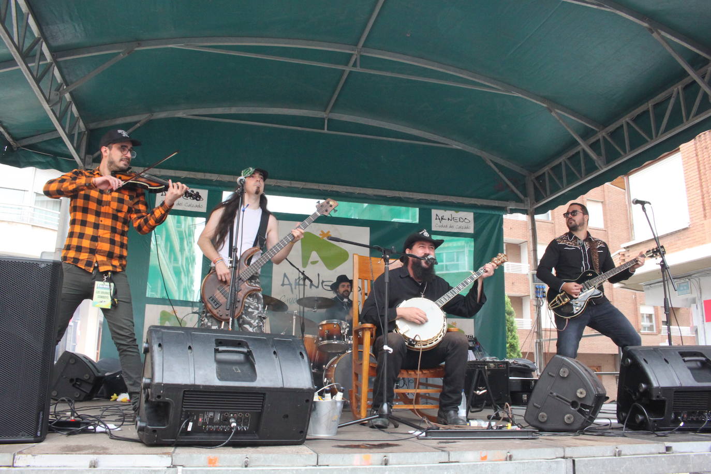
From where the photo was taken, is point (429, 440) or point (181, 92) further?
point (181, 92)

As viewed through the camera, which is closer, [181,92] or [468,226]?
[181,92]

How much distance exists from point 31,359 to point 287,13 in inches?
136

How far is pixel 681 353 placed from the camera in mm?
3719

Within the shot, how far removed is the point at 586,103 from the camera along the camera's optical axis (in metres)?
5.73

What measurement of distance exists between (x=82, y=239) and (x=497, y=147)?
505cm

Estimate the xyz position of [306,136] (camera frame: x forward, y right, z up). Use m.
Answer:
(6.80, -0.61, 1.25)

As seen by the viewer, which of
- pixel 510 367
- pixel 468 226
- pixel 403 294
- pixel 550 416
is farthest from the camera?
pixel 468 226

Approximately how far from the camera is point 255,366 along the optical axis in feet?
8.91

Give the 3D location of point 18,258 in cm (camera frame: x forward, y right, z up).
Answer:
(263, -162, -10)

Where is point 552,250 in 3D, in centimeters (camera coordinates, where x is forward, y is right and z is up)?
(531, 191, -13)

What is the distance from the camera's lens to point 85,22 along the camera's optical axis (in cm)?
461

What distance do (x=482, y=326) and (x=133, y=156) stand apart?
4834 mm

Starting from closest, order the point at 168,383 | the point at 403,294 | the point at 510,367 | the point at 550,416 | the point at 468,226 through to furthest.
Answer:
the point at 168,383 → the point at 550,416 → the point at 403,294 → the point at 510,367 → the point at 468,226

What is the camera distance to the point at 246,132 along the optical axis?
262 inches

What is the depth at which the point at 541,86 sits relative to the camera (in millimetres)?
5594

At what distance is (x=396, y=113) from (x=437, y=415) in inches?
141

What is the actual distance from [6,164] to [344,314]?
4.09 m

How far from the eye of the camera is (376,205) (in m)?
7.07

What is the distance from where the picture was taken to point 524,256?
1042 inches

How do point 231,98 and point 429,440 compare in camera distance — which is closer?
point 429,440

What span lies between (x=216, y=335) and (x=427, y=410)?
2.63 m

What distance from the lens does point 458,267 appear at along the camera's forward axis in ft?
23.5
